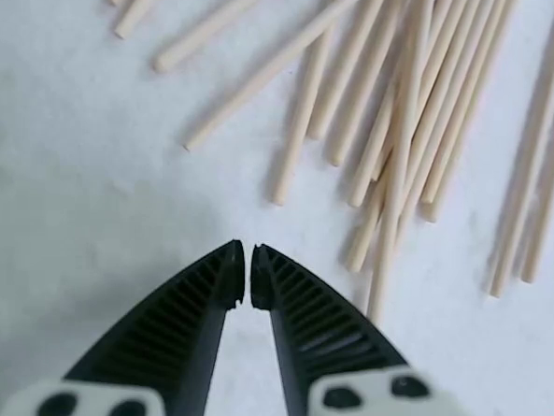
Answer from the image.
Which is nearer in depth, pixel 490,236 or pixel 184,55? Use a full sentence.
Between pixel 184,55 and pixel 490,236, the nearer to the camera turns out to be pixel 184,55.

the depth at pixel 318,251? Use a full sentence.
Relative to the camera, pixel 318,251 sits at a depth of 16.6 centimetres.

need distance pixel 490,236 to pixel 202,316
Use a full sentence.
The distance from pixel 490,236 to pixel 202,316 is 14.9 centimetres.

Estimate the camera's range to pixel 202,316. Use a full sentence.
Pixel 202,316 lies at roughly 10.1 centimetres from the camera.

